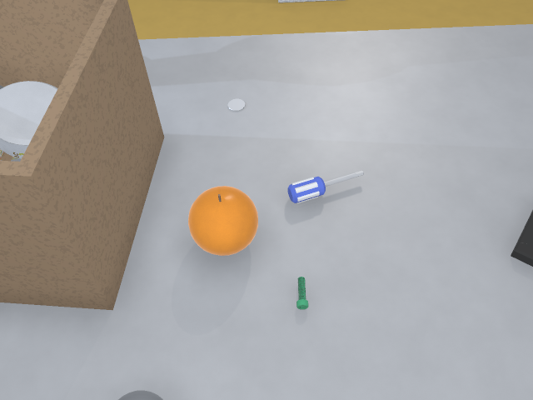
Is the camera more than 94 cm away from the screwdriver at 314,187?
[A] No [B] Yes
[A] No
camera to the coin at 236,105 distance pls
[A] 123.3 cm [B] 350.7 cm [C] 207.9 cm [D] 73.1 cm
[D] 73.1 cm
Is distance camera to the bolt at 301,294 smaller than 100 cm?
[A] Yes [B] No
[A] Yes
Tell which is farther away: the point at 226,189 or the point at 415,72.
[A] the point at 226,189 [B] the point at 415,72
[B] the point at 415,72
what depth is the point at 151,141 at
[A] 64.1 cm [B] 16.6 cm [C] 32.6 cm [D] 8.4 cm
[A] 64.1 cm
